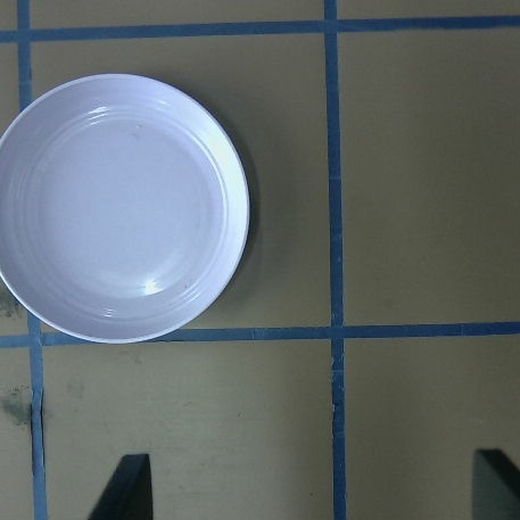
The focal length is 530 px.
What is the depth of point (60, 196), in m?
0.408
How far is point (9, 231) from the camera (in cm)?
39.7
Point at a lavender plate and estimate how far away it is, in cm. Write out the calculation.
Location: (116, 209)
Opposite edges: (116, 74), (116, 343)
Apparent size = 343 - 74 = 269 px
Physical size ≈ 19.8 cm
Distance from the camera = focal length * physical size / apparent size = 530 * 19.8 / 269 = 39.0 cm
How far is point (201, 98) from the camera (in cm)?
41.0
